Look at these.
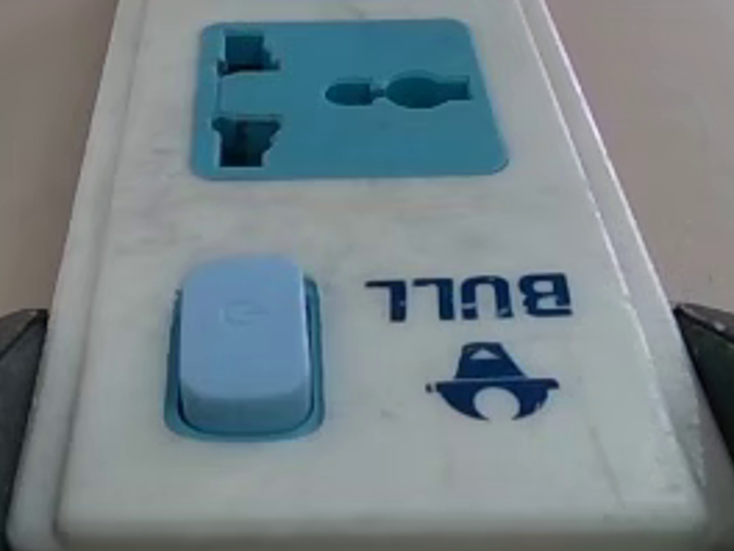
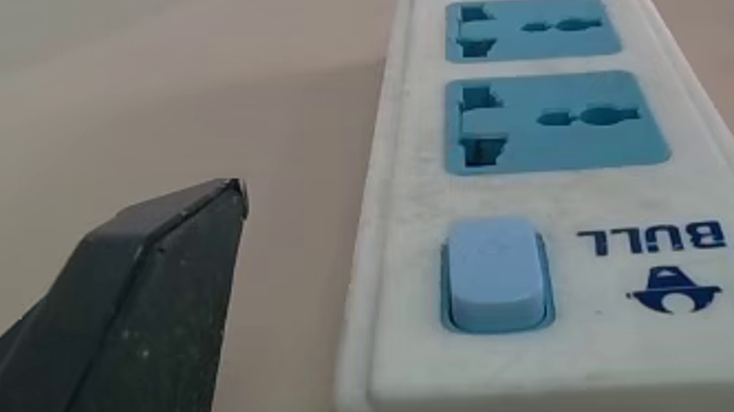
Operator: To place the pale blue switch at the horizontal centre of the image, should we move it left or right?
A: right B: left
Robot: B
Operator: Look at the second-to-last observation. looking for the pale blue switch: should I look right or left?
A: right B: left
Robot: B
